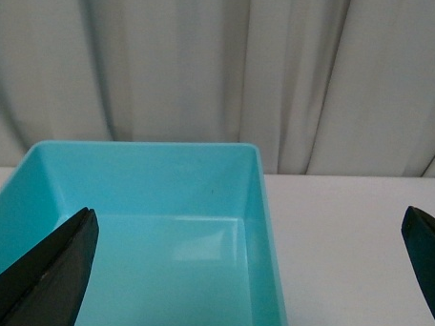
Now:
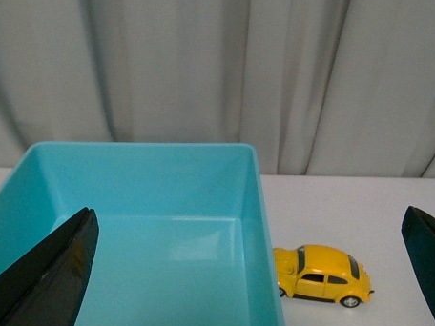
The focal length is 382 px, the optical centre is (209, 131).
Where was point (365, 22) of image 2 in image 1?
[367, 21]
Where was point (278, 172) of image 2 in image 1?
[278, 171]
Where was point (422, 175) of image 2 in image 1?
[422, 175]
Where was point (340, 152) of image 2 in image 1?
[340, 151]
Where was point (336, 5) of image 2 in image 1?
[338, 4]
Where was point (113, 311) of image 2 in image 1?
[115, 311]
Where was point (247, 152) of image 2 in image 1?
[250, 151]
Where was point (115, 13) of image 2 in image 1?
[116, 12]
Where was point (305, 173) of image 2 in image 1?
[306, 172]
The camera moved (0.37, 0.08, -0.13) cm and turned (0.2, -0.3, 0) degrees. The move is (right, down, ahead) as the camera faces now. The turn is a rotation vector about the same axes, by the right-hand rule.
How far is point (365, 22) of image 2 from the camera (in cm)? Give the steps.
Match in image 1: (367, 21)
Lens distortion: small
With the camera's turn undone = (367, 21) rotated by (-0.2, 0.3, 0) degrees = (369, 22)
Disparity in x = 369 - 365 = 4 px, too small to triangulate
Depth by eye ≈ 39.6 cm
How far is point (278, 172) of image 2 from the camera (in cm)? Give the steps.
Match in image 1: (278, 171)
Lens distortion: small
With the camera's turn undone = (278, 171) rotated by (-0.2, 0.3, 0) degrees = (280, 172)
Disparity in x = 280 - 278 = 2 px, too small to triangulate
Depth by eye ≈ 53.4 cm
